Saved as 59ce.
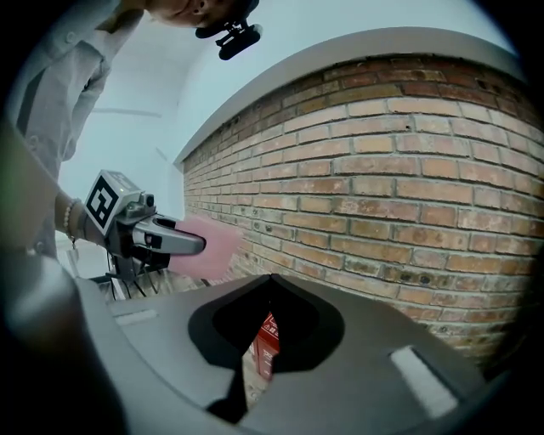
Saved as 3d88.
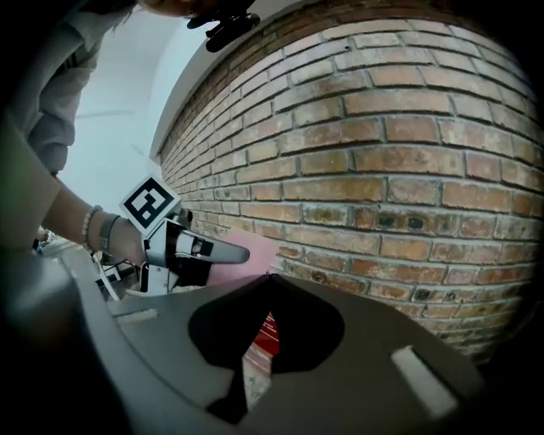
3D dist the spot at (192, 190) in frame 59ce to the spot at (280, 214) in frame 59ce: 1.16 m
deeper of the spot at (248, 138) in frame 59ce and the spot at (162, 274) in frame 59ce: The spot at (162, 274) in frame 59ce
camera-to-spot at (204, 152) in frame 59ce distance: 0.98 m
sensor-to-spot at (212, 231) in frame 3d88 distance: 0.65 m
